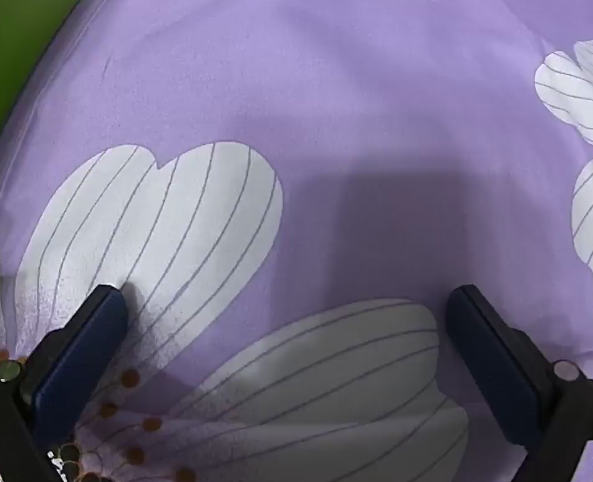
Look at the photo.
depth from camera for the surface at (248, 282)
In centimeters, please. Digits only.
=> 11.8
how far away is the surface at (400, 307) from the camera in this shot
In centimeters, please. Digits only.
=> 11.3
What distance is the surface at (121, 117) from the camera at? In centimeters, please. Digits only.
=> 14.9
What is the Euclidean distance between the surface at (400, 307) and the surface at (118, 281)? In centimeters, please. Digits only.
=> 9.2
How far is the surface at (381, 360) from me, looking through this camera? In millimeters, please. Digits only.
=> 106
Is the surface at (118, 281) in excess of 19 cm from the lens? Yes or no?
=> No
